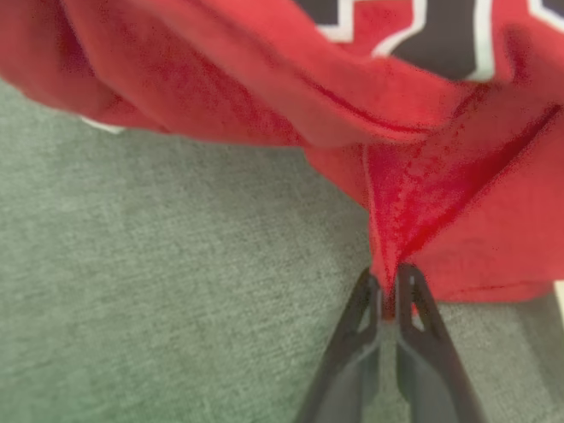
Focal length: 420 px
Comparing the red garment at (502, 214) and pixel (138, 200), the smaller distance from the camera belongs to the red garment at (502, 214).
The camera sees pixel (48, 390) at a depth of nine centimetres.
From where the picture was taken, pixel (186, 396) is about nine centimetres away.
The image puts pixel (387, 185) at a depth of ten centimetres.
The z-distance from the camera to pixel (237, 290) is ten centimetres.
